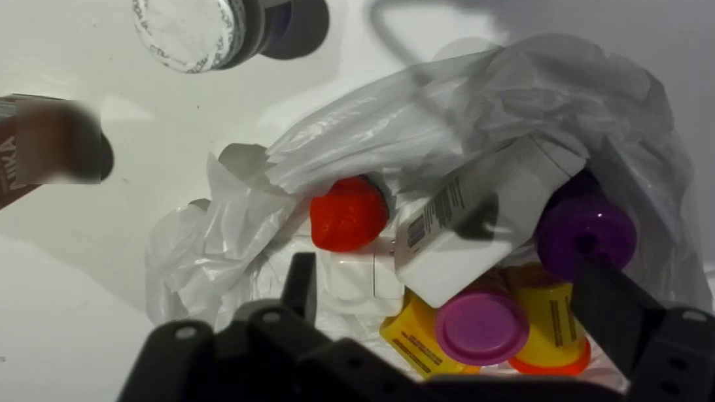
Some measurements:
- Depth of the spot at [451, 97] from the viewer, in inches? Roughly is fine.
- roughly 9 in
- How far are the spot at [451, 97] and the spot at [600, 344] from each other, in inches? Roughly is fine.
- roughly 5 in
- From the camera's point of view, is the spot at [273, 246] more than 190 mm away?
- yes
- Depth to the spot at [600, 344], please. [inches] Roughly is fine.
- roughly 6 in
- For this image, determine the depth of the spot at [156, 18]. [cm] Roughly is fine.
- roughly 18 cm
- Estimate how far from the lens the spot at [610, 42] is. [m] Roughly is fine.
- roughly 0.24 m
